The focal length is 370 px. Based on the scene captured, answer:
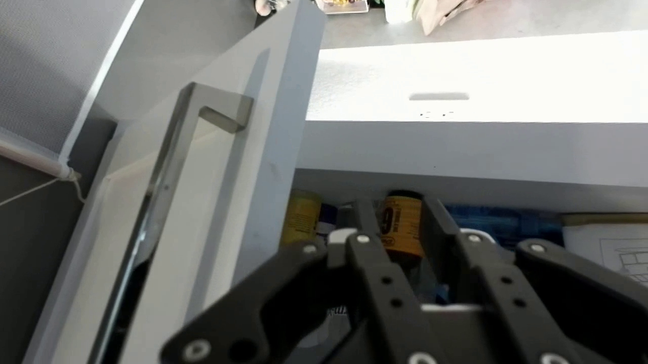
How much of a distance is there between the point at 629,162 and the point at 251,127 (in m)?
0.31

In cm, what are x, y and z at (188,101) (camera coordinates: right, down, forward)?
(-6.7, -3.9, 17.8)

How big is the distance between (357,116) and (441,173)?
0.42 m

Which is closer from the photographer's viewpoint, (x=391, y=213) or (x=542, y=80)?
(x=391, y=213)

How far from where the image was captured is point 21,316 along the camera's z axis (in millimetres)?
392

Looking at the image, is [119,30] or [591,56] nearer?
[119,30]

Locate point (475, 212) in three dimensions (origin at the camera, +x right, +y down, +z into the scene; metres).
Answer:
(0.167, 0.034, 0.418)

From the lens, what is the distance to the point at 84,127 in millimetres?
441

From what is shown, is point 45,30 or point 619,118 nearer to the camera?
point 45,30

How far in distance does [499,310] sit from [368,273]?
0.107 feet

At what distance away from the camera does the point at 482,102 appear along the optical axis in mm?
697

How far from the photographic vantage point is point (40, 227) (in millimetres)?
403

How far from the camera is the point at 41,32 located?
392mm

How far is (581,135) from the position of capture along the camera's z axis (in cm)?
32.5

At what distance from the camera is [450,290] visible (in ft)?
0.40

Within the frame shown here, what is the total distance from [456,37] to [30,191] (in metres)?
0.74

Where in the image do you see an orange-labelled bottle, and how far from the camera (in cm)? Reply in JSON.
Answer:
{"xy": [405, 228], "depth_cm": 35.3}

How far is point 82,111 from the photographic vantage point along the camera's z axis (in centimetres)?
43.5

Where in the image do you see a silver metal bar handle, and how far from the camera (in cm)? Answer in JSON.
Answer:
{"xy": [163, 187], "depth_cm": 16.9}
